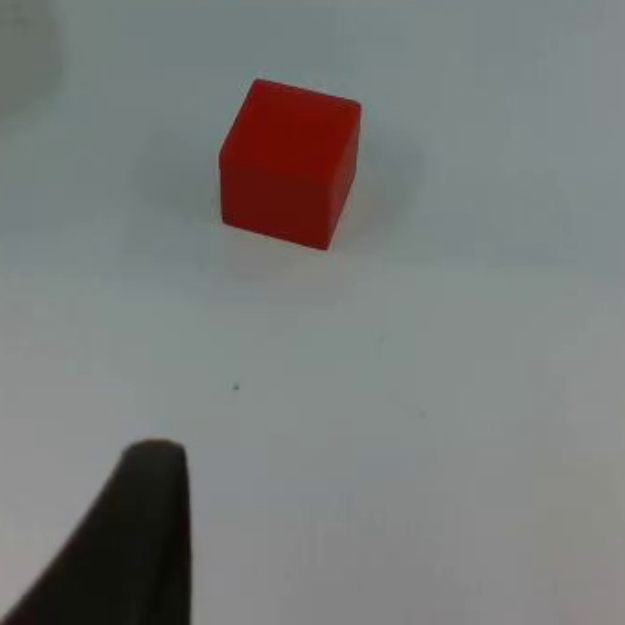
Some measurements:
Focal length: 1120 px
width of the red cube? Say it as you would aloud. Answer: six centimetres
